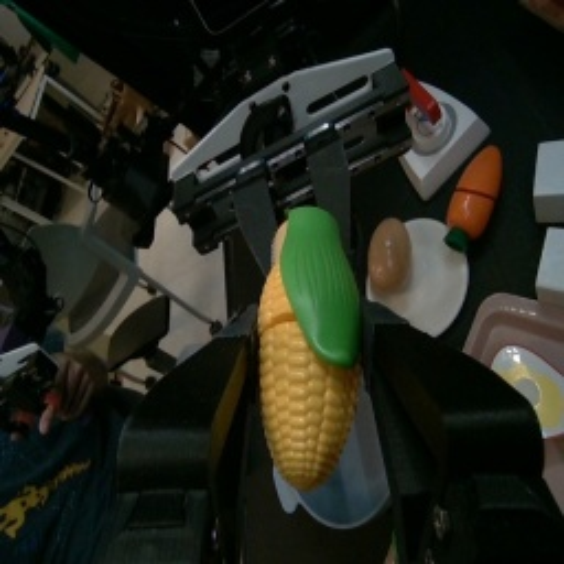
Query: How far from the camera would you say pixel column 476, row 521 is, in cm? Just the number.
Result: 6.6
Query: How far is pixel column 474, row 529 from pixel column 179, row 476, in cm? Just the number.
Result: 5.8
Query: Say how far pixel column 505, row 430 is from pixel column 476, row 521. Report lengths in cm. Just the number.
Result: 1.5
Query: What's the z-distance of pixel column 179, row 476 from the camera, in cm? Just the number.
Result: 7.1
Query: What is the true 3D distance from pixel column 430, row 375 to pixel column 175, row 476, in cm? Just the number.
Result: 6.2
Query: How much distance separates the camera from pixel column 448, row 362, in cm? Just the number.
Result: 9.0
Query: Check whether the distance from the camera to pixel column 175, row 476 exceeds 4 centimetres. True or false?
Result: True.
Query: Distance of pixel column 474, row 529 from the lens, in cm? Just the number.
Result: 6.5
